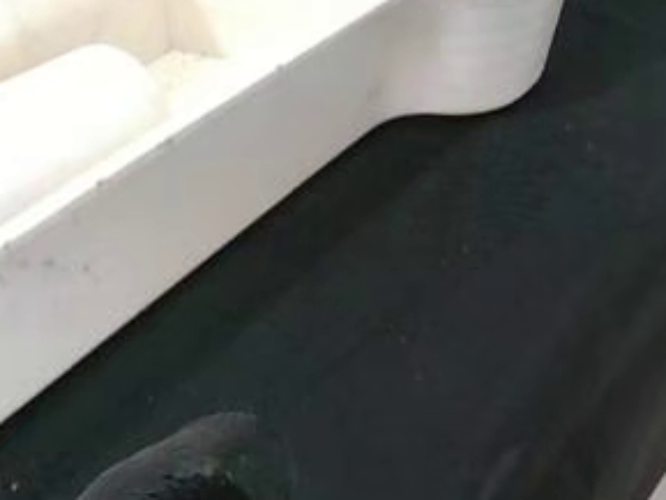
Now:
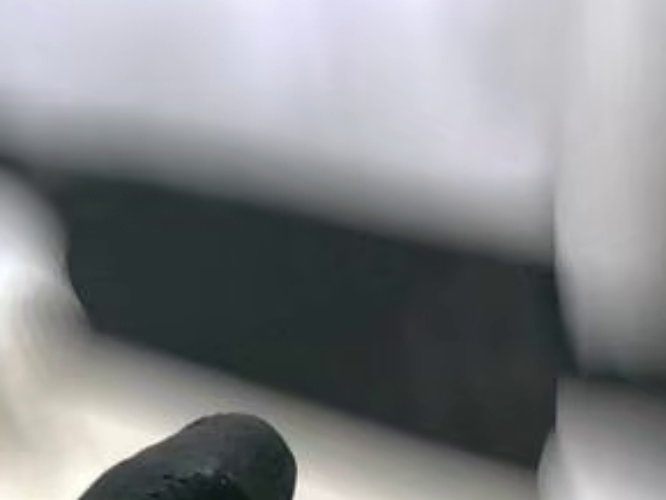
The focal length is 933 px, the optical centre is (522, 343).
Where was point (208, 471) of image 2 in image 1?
on the gripper
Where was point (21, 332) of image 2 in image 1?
out of view
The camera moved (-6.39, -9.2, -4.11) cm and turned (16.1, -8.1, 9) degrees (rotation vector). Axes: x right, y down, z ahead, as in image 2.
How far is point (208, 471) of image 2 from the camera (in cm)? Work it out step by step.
Same point in image 1: it moves with the camera, so can't triangulate
Depth by eye ~ 8.1 cm
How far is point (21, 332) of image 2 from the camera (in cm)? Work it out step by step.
Same point in image 1: out of view, so can't triangulate
Depth by eye ~ 36.8 cm
